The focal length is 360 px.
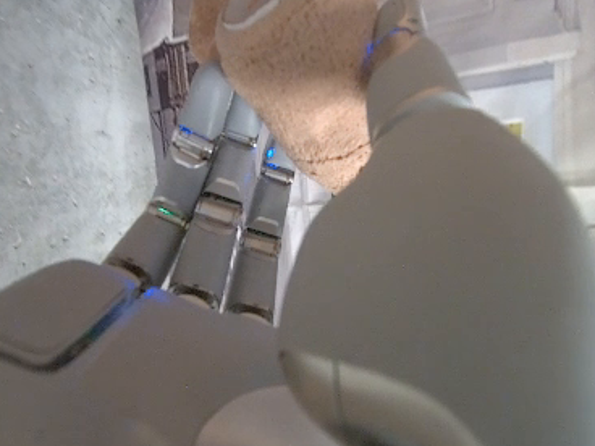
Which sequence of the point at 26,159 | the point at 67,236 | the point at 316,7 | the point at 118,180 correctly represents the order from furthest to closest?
the point at 118,180 > the point at 67,236 > the point at 26,159 > the point at 316,7

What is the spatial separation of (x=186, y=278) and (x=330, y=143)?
0.199ft

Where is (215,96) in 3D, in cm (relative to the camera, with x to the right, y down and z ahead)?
(-2.8, -4.0, 12.3)

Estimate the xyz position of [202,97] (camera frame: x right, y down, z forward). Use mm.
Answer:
(-33, -40, 122)

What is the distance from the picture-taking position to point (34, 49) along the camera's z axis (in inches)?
14.24

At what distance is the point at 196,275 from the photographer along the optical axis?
0.109m

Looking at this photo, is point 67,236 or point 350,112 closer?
point 350,112

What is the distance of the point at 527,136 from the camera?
12.18 inches

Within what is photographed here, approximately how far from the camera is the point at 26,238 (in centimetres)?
35.4

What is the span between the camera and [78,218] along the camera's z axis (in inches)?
16.19

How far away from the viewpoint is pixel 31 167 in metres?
0.359

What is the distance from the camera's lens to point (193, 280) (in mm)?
107

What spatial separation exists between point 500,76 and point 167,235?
309 mm

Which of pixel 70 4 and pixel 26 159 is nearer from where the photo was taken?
pixel 26 159

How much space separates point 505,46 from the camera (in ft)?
1.005

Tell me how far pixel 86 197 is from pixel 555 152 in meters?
0.480

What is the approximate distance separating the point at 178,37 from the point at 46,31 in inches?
5.81

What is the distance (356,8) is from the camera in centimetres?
9.8

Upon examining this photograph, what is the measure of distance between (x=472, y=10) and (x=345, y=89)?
27.1 cm

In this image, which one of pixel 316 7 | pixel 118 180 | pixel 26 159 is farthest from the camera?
pixel 118 180

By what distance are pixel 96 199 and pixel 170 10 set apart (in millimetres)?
224

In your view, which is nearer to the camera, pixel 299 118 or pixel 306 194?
pixel 299 118

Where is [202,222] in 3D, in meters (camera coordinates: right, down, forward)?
(-0.031, 0.000, 0.116)
